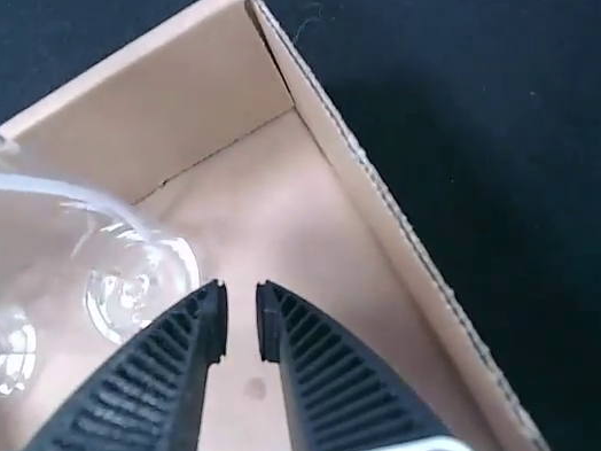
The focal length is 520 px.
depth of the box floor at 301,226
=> 14.8 centimeters
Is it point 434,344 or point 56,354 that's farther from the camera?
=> Point 56,354
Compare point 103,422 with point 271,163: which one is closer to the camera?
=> Point 103,422
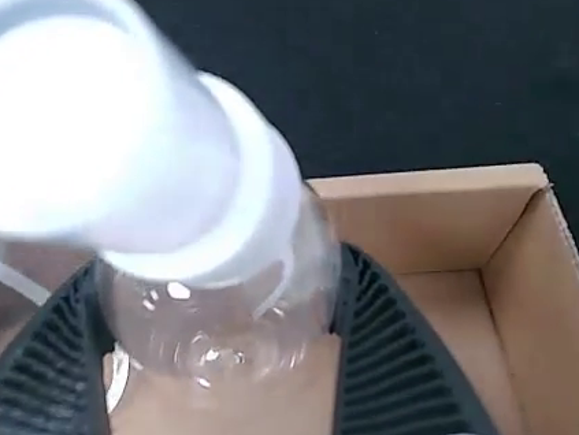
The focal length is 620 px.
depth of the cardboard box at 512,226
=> 16.3 centimeters
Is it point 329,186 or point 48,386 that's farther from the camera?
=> Point 329,186
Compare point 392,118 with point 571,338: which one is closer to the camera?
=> Point 571,338
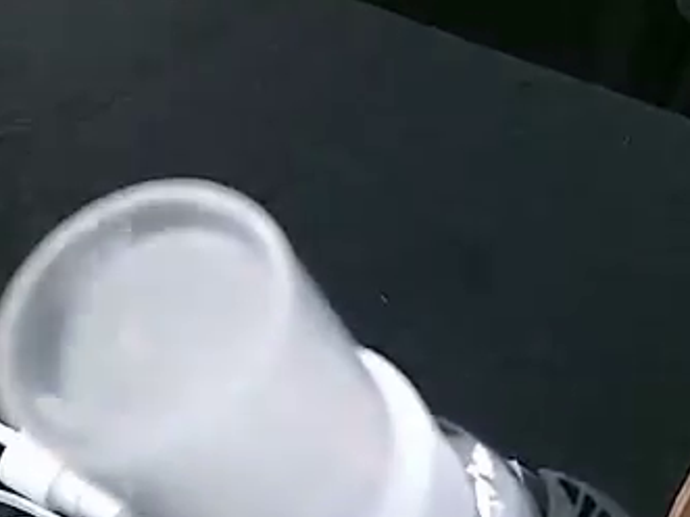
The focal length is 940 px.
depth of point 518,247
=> 35.7 centimeters
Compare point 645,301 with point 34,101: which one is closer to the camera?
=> Point 645,301
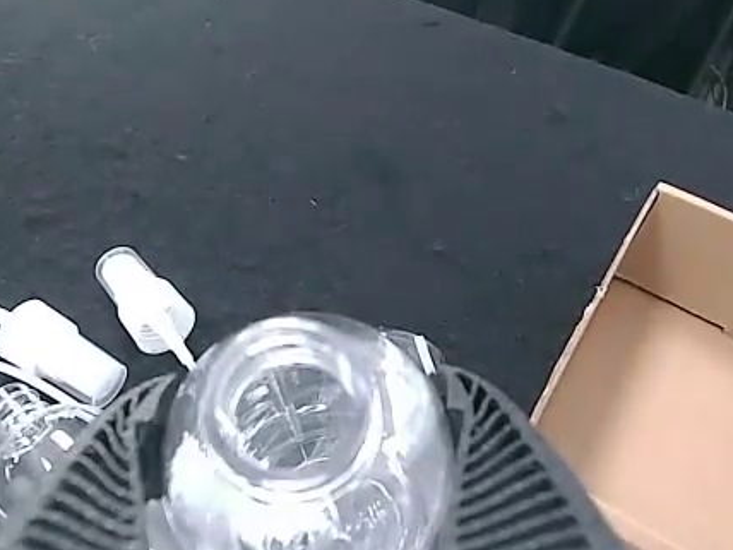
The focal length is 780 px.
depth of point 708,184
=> 36.7 centimeters
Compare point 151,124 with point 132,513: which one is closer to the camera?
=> Point 132,513
